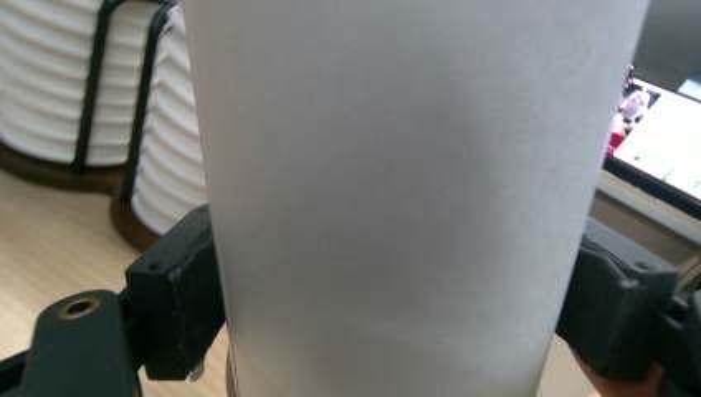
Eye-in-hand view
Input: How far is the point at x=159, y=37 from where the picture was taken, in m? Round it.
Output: Roughly 0.19 m.
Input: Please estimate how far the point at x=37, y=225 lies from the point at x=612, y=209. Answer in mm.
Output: Around 1781 mm.
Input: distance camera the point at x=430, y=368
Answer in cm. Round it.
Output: That's 6 cm.
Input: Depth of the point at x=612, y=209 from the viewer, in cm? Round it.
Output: Approximately 146 cm.
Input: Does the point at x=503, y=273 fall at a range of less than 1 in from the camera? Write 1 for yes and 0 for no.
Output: 0
